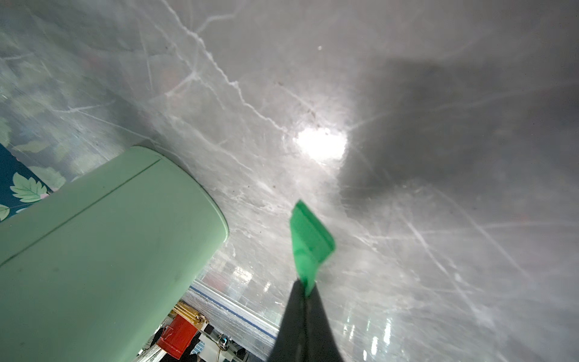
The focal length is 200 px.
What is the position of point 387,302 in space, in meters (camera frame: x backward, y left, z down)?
(-0.133, -0.058, 0.077)

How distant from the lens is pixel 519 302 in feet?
0.286

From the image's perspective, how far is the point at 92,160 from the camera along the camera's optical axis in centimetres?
21.1

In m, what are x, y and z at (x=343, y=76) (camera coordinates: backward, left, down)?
(-0.063, -0.014, -0.028)

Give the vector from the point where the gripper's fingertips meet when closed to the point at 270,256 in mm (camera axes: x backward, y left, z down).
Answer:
(-73, 24, 11)

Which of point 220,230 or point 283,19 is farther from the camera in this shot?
point 220,230

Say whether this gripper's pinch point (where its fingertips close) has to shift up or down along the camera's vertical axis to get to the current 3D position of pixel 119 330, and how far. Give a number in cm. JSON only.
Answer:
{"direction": "down", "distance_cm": 2.6}

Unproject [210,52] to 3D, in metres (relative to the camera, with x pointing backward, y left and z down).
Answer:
(-0.077, 0.033, -0.044)

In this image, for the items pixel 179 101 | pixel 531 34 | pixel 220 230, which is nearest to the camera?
pixel 531 34

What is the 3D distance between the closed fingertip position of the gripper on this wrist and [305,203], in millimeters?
39

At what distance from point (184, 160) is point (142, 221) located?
42 mm

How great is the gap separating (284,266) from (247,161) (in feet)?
0.328

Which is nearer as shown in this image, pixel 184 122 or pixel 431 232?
pixel 431 232

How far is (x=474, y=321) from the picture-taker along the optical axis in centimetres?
10.7

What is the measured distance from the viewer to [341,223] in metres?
0.104

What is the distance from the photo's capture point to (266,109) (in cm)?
8.2

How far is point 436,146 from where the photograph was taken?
64 mm

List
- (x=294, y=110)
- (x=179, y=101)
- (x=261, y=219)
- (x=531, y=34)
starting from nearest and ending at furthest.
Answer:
(x=531, y=34) < (x=294, y=110) < (x=179, y=101) < (x=261, y=219)

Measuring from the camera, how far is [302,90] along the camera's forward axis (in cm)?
7.1

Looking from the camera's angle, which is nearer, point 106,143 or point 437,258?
point 437,258

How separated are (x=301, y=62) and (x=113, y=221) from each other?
5.06 inches

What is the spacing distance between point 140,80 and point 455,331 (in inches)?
8.60

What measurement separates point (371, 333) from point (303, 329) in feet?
0.478

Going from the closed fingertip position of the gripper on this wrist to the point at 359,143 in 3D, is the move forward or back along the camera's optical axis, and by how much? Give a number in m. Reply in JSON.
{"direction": "back", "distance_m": 0.022}

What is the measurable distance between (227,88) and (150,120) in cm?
7.3

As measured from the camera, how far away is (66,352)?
0.301 ft

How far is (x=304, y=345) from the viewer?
66 mm
